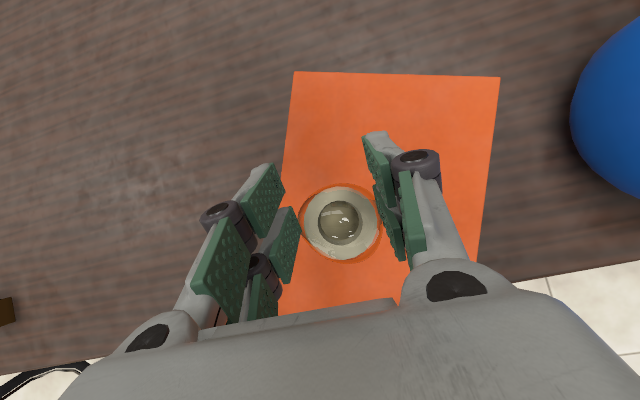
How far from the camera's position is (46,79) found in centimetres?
55.6

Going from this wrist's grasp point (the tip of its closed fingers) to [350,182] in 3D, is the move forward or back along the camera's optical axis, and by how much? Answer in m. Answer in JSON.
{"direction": "forward", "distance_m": 0.138}

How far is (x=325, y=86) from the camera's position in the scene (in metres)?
0.273

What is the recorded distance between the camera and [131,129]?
511 mm

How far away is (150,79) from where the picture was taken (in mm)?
504

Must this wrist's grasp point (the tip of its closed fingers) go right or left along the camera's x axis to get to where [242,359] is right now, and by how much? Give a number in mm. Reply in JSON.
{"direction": "left", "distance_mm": 16}

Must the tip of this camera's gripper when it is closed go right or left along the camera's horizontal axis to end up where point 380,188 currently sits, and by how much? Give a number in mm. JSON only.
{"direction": "right", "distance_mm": 22}

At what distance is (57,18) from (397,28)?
0.765 meters

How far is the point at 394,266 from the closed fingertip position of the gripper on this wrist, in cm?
16.5

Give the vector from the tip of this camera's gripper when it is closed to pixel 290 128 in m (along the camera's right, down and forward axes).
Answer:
(-0.039, -0.085, 0.151)

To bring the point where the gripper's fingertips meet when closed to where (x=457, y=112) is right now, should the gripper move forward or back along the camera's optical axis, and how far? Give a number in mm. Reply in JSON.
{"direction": "forward", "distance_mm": 119}

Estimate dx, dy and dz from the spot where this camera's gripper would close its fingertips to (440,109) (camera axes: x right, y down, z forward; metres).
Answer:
(0.122, -0.096, 0.122)

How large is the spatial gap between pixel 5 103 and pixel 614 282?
2388 mm

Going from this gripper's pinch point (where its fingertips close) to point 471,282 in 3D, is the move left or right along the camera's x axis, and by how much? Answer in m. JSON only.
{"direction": "right", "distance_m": 0.018}

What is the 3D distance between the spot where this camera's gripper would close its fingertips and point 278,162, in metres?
0.340

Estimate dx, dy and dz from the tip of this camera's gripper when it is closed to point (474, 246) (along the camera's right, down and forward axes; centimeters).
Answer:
(15.3, 4.6, 11.4)

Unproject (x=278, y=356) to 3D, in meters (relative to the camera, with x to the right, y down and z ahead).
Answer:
(-0.006, 0.022, 0.034)

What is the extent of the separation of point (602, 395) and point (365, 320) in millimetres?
23

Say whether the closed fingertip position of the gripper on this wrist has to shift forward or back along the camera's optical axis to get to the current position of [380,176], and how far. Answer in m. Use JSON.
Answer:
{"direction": "back", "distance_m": 0.036}

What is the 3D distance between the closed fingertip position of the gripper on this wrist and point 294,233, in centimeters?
3.1
